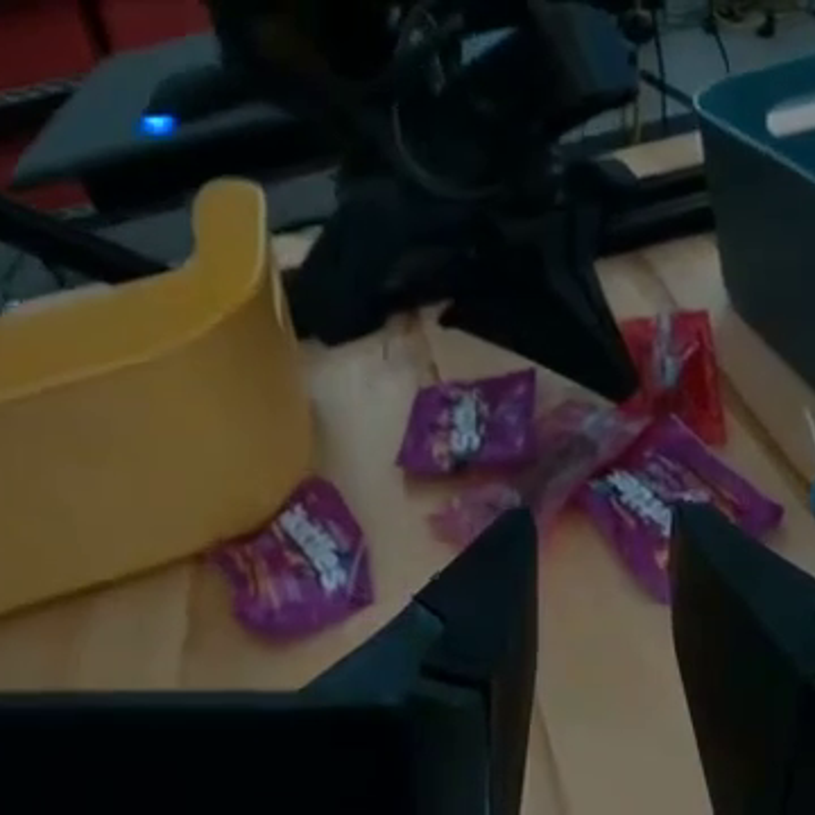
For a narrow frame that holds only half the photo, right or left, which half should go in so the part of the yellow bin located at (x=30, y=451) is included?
left
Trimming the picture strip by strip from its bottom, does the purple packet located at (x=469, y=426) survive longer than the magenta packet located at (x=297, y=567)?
yes
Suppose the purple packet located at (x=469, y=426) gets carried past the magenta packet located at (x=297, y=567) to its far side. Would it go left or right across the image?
left
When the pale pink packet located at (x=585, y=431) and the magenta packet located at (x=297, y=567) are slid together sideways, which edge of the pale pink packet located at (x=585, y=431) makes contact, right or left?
left
